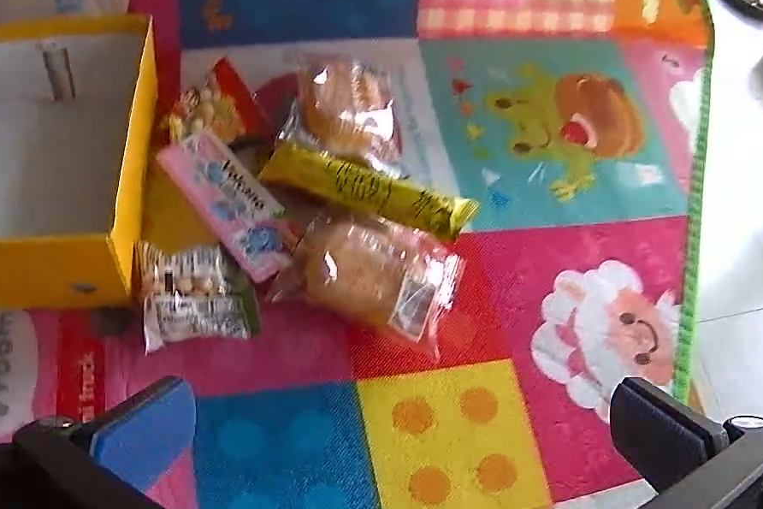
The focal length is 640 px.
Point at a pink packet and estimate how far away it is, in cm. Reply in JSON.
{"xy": [233, 202], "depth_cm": 39.8}
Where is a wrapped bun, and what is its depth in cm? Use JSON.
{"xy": [375, 279], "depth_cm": 36.5}
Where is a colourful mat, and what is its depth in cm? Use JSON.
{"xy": [306, 466], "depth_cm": 33.5}
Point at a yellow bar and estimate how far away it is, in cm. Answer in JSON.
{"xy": [366, 189], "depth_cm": 39.6}
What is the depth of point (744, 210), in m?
1.309
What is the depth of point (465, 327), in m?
0.399
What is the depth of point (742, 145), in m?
1.436
